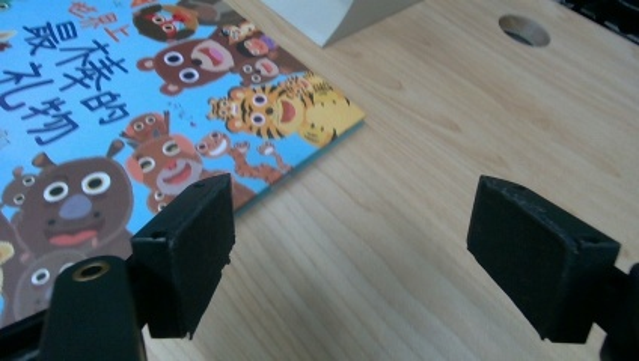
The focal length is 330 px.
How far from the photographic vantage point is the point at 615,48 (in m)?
0.31

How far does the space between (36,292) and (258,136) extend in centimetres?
11.7

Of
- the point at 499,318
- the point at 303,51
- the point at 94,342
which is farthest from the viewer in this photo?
the point at 303,51

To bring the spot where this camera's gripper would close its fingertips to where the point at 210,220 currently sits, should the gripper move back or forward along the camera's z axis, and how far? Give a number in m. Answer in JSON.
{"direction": "back", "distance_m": 0.030}

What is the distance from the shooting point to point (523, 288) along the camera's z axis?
0.08 meters

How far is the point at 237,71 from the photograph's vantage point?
0.21m

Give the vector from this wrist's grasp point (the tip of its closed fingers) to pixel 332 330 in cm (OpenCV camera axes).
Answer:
(-0.3, 6.0, 3.2)

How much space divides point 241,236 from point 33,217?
0.299 ft

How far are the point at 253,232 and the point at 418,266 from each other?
8.5 cm

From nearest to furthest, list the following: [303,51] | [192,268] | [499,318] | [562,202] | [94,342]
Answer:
1. [94,342]
2. [192,268]
3. [499,318]
4. [562,202]
5. [303,51]

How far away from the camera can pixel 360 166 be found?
19.4cm

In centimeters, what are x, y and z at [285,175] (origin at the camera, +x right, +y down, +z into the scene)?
(-1.8, -0.3, 17.4)

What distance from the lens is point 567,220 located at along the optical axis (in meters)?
0.07

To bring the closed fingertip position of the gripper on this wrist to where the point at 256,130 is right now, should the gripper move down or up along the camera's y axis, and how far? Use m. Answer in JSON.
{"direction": "up", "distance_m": 0.035}

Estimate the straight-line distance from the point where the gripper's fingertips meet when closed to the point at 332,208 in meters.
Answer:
0.07

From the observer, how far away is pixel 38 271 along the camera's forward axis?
13.3 centimetres

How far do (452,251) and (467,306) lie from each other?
2.7 centimetres

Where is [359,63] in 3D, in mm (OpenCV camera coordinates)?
(30, -87, 244)

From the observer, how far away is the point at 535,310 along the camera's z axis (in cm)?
7.4

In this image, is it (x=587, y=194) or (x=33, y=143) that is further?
(x=587, y=194)

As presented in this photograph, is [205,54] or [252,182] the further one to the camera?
[205,54]

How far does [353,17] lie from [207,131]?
14.7cm

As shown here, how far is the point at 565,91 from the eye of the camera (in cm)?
26.4

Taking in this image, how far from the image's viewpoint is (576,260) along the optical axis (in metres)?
0.06

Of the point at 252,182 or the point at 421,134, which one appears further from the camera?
the point at 421,134

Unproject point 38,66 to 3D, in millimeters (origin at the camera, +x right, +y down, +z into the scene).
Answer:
(-160, -65, 186)

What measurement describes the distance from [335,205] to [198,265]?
4.26 inches
